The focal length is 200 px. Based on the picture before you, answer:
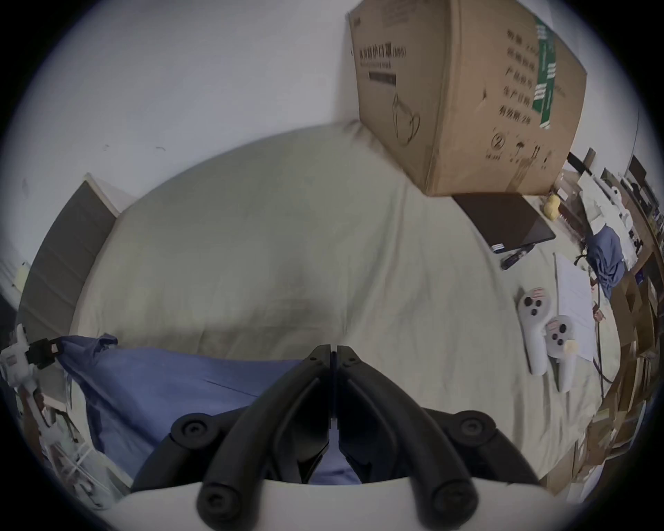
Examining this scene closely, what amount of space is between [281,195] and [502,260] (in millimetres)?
454

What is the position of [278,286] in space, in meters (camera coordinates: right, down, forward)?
(-0.078, 0.030, 0.280)

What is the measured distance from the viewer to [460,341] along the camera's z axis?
0.204m

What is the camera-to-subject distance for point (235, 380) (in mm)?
192

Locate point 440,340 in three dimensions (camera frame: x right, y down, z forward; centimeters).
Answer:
(13.5, 9.2, 21.0)

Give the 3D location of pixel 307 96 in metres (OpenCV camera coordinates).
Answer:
(-0.095, -0.666, 0.585)

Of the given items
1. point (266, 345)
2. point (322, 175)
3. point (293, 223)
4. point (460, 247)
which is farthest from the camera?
point (322, 175)

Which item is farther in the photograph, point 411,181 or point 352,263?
point 411,181

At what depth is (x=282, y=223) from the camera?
35.3 centimetres

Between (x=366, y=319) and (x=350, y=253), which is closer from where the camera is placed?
(x=366, y=319)

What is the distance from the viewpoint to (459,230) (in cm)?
30.0

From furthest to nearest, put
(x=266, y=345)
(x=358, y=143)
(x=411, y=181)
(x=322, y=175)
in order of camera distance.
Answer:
(x=358, y=143) > (x=322, y=175) > (x=411, y=181) > (x=266, y=345)

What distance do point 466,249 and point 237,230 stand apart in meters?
0.422

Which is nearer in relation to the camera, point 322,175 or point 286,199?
point 286,199

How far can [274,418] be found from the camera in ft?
0.166

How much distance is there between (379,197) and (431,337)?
27.1 cm

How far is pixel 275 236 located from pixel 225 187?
11.76 inches

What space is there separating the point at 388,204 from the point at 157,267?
20.88 inches

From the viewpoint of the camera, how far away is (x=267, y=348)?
0.758ft

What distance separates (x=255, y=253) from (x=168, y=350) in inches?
9.18

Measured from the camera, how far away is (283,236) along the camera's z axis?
13.12 inches

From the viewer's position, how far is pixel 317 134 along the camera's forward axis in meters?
0.611

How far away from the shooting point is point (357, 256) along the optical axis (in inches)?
11.53
